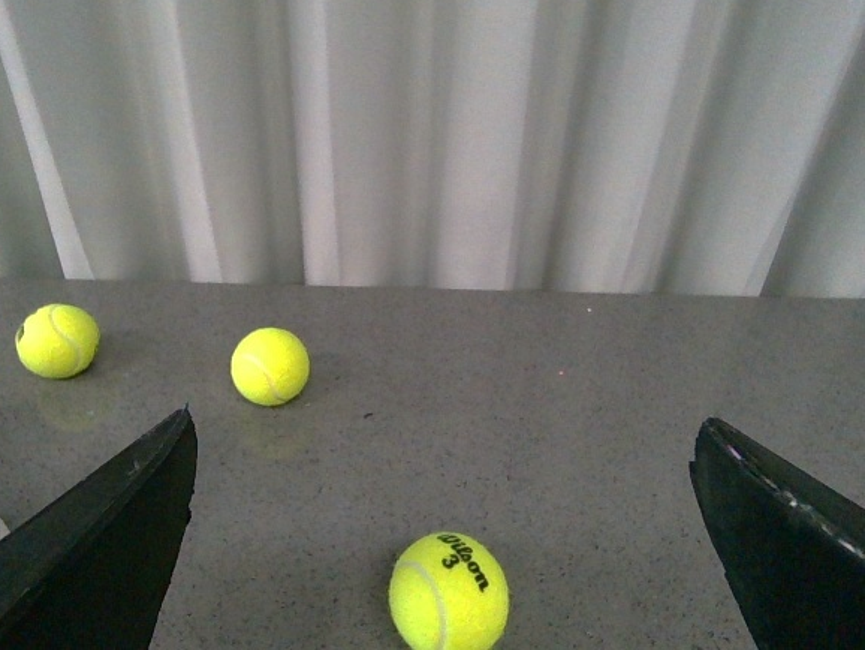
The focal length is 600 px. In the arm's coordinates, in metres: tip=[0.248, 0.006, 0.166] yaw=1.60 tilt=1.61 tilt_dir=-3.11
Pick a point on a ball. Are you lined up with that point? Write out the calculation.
Ball: pixel (449, 590)
Where the gripper would land if it went straight down: below the picture
Error right in the picture ~ 0.022 m
Error up in the picture ~ 0.130 m
Picture right, in the arm's axes = (cos(yaw), sin(yaw)) = (cos(1.60), sin(1.60)) = (-0.029, 1.000)
Picture up, in the arm's axes = (-sin(yaw), cos(yaw)) = (-1.000, -0.029)
Move = error right * picture right + error up * picture up = 0.022 * (-0.029, 1.000) + 0.130 * (-1.000, -0.029) = (-0.131, 0.018) m
Goal = tip + move = (0.248, 0.006) + (-0.131, 0.018) = (0.117, 0.024) m
Length of the move = sqrt((-0.131)**2 + 0.018**2) = 0.132 m
Lined up (within 0.02 m)? 0.132 >= 0.02, so no
